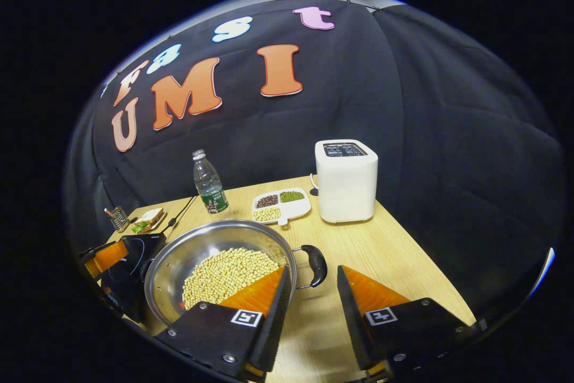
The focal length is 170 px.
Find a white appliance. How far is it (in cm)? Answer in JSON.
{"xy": [346, 160], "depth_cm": 29.4}
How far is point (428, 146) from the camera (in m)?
0.55
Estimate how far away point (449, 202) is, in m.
0.51
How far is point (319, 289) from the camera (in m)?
0.23
